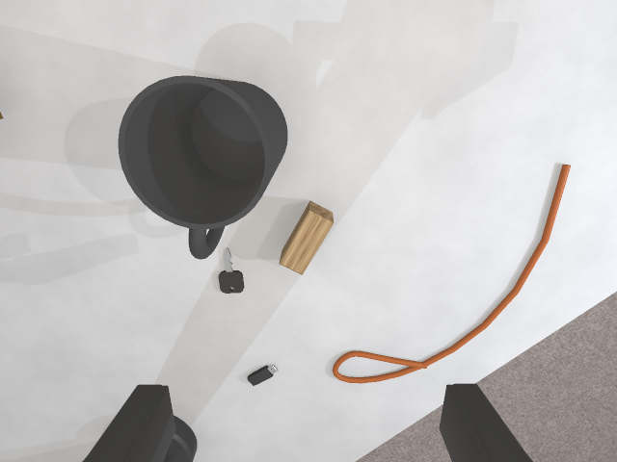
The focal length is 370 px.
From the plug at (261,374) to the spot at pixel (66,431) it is 23.6cm.
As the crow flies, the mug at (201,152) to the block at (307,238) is 10.4cm.
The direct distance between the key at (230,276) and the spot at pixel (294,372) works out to 12.0cm.
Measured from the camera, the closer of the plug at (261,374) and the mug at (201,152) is the mug.
